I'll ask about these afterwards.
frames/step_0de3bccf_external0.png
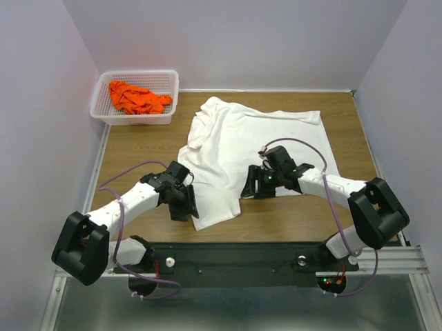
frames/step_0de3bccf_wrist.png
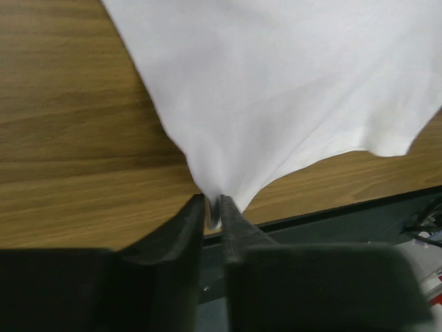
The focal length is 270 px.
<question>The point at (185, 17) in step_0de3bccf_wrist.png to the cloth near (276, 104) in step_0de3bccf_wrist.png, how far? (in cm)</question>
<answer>Approx. 6.5 centimeters</answer>
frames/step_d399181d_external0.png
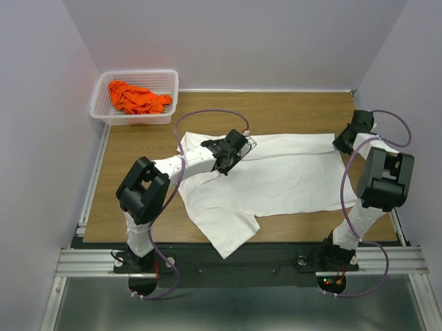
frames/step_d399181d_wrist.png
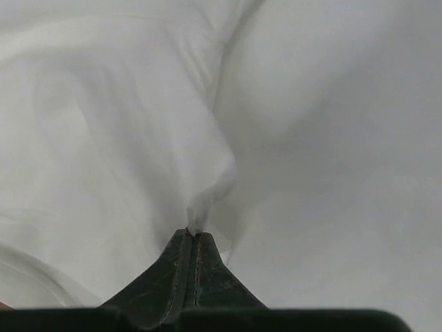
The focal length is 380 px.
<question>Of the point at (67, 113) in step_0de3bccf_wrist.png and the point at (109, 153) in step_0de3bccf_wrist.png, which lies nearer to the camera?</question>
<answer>The point at (67, 113) in step_0de3bccf_wrist.png</answer>
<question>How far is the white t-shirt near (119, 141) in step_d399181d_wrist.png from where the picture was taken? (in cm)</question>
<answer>Approx. 18.4 centimeters</answer>
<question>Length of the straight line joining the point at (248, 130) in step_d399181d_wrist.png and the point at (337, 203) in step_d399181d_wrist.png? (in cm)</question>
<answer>Approx. 5.2 centimeters</answer>
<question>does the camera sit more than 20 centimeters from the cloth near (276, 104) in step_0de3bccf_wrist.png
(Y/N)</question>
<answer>N</answer>
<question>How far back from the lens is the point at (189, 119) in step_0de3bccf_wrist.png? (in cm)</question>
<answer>Approx. 13.8 centimeters</answer>
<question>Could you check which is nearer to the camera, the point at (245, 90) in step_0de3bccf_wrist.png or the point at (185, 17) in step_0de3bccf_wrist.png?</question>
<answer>The point at (185, 17) in step_0de3bccf_wrist.png</answer>
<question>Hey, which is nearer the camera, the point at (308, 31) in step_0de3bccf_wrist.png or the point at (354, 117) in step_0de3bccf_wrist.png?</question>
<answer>The point at (308, 31) in step_0de3bccf_wrist.png</answer>
